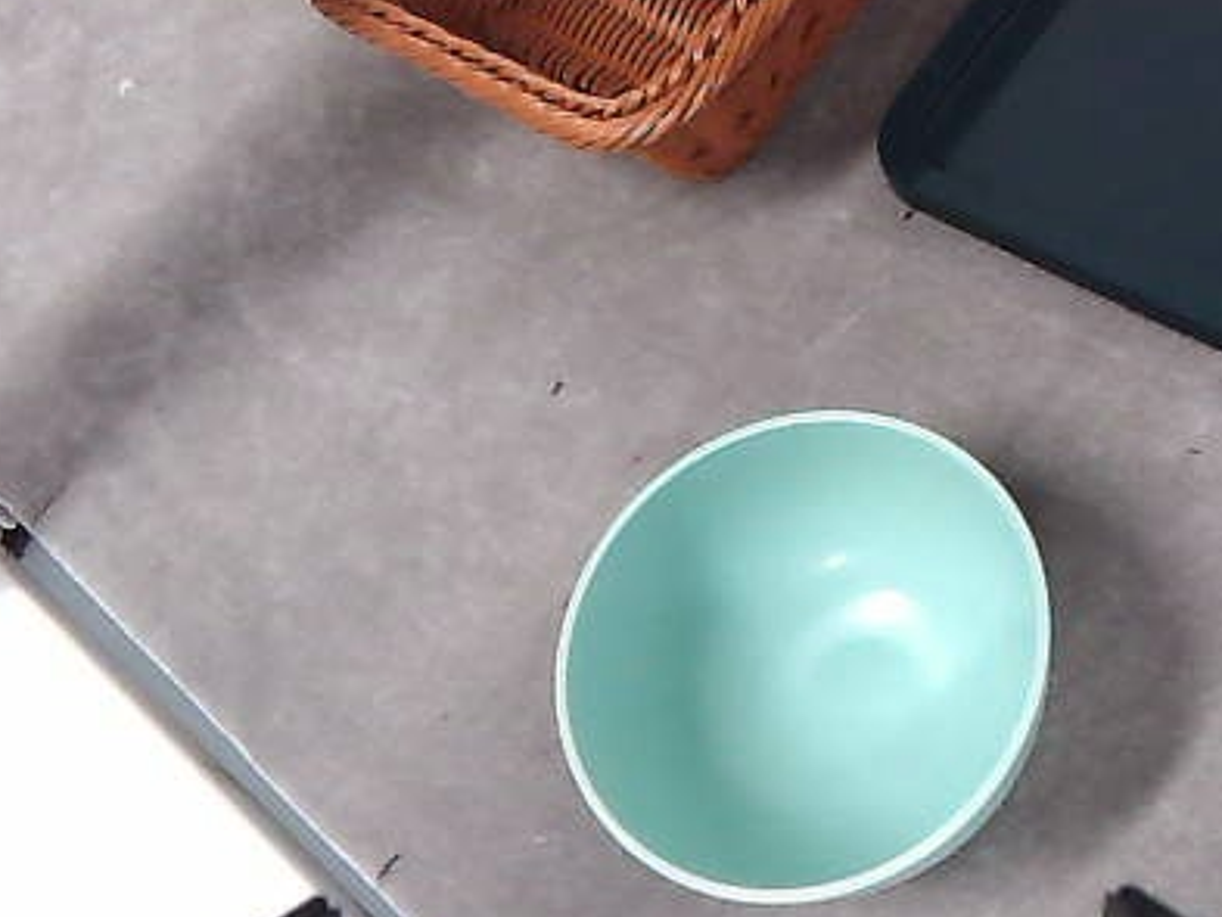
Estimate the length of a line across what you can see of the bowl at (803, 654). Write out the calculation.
Physical size ≈ 11.8 cm
Edge pixels: (802, 414), (802, 899)
Size in the image = 899 - 414 = 485 px
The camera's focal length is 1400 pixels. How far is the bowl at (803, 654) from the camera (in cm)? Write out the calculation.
Distance = focal length · physical size / size in the image = 1400 · 11.8 / 485 = 34.1 cm
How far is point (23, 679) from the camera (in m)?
0.483
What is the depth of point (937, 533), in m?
0.352
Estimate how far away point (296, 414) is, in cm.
48.6
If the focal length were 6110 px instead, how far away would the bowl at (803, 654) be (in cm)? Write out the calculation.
Distance = focal length · physical size / size in the image = 6110 · 11.8 / 485 = 148.7 cm
